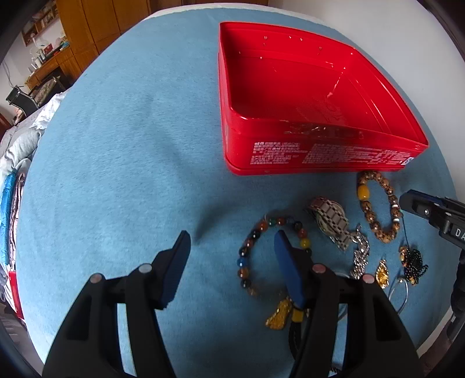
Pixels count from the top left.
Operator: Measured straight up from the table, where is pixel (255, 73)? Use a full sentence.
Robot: Relative to the table, the height of pixel (255, 73) is 0.0 cm.
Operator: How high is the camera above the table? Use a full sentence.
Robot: The camera is 12.7 cm above the table.
